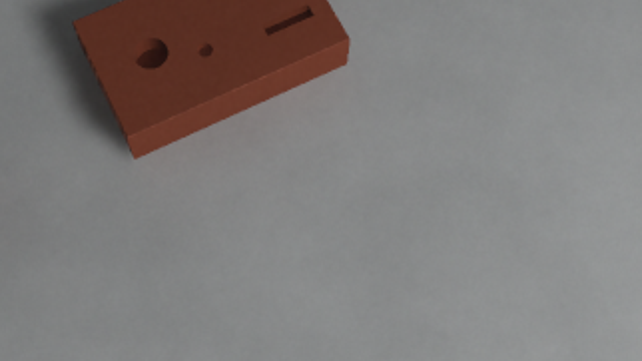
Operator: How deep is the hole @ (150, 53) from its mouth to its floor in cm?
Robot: 1.1 centimeters
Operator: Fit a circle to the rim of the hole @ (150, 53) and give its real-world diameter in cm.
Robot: 1.5 centimeters
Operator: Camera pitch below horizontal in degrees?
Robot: 70 deg
